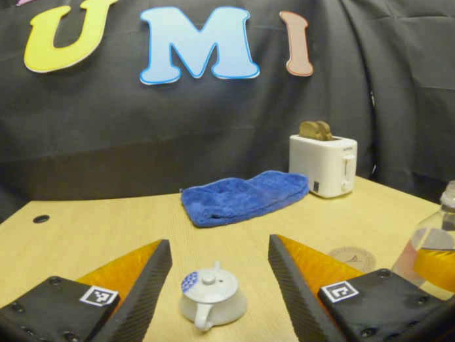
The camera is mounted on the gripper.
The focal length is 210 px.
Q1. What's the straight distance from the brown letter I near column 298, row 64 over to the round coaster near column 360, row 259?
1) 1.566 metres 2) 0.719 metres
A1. 2

